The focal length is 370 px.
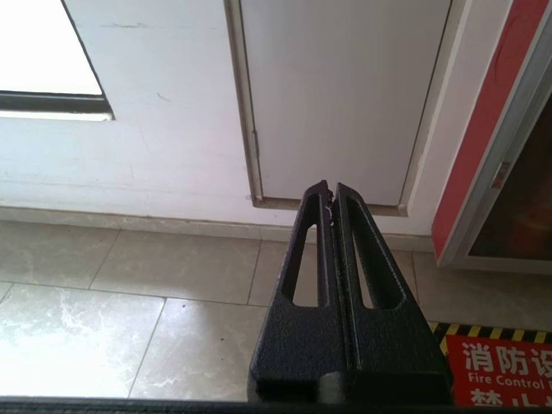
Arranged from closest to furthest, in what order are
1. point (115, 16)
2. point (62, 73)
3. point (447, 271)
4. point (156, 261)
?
point (115, 16) < point (62, 73) < point (447, 271) < point (156, 261)

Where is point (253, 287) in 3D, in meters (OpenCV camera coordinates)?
(-0.077, 0.290, 1.360)

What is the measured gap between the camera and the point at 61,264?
1.488m

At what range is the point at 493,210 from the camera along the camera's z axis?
992 millimetres

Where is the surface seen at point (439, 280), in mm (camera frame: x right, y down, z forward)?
(596, 267, 1322)

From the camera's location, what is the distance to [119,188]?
4.708 ft

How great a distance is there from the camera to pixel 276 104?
1.110 metres

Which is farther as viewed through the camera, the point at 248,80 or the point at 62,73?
the point at 62,73

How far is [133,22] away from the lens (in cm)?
97.1

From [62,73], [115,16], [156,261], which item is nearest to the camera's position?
[115,16]

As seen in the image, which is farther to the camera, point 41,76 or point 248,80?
point 41,76

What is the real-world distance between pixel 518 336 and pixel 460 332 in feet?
0.608

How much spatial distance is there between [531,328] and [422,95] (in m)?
0.854

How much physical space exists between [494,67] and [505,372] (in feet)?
2.920

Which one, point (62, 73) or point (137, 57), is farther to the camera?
point (62, 73)

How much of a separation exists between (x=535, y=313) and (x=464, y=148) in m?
0.662

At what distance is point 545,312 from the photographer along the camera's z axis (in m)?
1.206

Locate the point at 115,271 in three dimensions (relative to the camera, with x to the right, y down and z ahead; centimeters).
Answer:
(-60.2, 24.5, 144.8)

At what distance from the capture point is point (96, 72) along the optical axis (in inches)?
43.06

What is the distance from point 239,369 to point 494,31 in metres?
1.153

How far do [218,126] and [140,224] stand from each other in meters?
0.622

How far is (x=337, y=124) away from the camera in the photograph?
1.123 metres

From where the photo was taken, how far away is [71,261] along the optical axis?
4.900 ft
